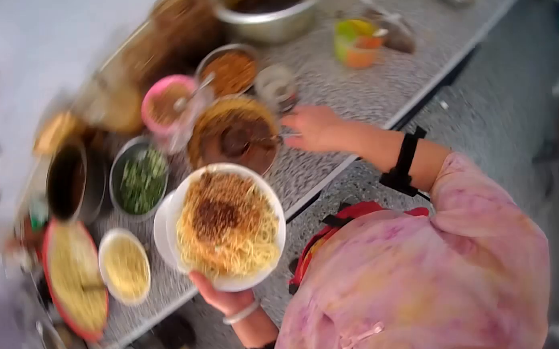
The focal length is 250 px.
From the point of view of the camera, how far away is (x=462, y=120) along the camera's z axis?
1.240 meters

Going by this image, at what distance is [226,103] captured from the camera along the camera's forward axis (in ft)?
1.746

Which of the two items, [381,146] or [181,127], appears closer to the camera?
[381,146]

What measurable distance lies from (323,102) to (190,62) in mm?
402

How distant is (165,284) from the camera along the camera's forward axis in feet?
1.816

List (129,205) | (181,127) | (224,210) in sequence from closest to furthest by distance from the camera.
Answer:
(224,210)
(181,127)
(129,205)

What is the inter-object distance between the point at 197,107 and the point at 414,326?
0.537m

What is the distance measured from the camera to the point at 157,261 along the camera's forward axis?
56.5 centimetres

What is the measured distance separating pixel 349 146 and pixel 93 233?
0.767 meters

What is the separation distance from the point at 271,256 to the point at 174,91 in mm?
438

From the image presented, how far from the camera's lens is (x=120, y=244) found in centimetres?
51.9

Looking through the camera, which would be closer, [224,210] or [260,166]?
[224,210]

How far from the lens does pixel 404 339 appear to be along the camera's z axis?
0.469 ft

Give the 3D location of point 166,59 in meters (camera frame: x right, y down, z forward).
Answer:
(-0.276, -0.288, 0.517)

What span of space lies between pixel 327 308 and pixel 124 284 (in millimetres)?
533

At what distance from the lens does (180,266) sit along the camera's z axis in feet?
1.183

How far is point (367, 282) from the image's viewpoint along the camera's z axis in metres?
0.221

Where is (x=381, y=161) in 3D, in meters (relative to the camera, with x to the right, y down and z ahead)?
(0.148, -0.020, 0.335)

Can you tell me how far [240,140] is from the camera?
0.538m

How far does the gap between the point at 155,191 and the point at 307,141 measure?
421 millimetres

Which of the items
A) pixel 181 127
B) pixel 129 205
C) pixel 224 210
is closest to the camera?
pixel 224 210

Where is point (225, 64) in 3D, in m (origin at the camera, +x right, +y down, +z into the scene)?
(-0.137, -0.284, 0.581)
